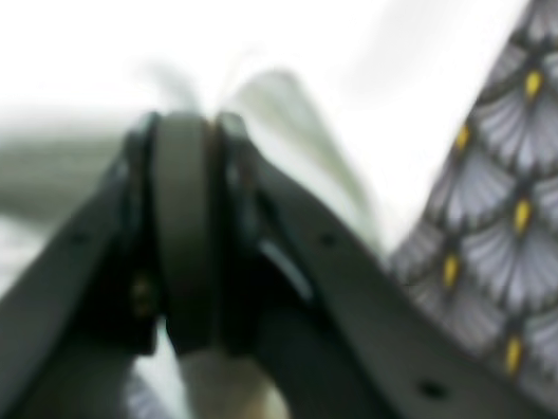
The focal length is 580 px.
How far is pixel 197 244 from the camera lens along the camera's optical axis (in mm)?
94

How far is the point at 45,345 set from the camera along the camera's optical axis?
0.06 metres

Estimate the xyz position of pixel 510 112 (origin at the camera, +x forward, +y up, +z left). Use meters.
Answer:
(0.188, 0.030, -0.070)

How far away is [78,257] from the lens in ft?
0.25

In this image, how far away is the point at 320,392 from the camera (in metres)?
0.08

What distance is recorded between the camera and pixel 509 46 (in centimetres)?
19.0

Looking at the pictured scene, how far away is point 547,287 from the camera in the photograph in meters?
0.18

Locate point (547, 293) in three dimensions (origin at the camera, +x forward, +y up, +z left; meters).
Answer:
(0.183, -0.025, -0.078)

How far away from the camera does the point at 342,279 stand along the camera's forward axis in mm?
75

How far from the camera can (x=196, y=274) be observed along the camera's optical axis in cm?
9.4

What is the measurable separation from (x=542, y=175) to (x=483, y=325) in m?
0.05

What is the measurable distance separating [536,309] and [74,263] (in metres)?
0.15

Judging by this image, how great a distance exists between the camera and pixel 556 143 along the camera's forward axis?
18.7cm

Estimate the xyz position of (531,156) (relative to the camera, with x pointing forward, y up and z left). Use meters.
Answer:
(0.186, 0.016, -0.075)
